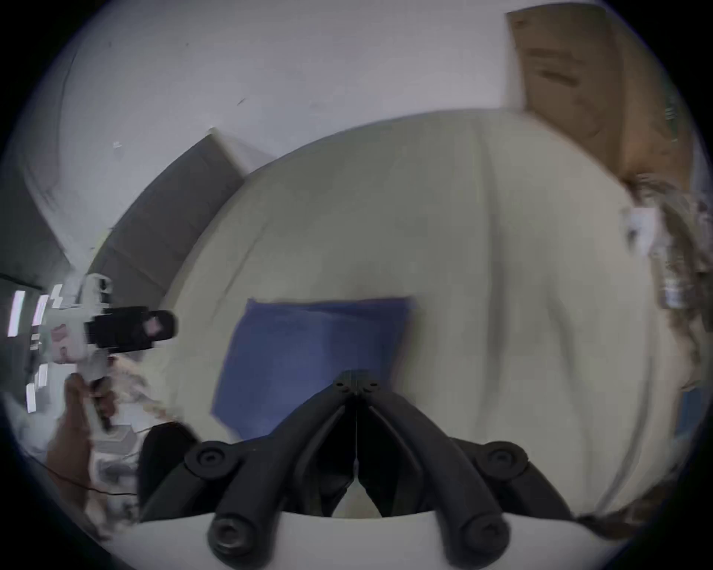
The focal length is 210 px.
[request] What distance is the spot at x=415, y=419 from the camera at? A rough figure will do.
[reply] around 6 centimeters
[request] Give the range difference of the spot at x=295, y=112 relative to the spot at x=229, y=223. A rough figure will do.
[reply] around 12 centimeters
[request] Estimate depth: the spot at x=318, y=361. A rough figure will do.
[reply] around 23 centimeters
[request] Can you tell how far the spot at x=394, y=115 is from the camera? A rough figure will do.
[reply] around 71 centimeters
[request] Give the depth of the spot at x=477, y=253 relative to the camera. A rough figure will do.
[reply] around 24 centimeters
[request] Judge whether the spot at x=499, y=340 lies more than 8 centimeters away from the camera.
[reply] yes
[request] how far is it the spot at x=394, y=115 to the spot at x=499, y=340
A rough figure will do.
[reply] around 96 centimeters
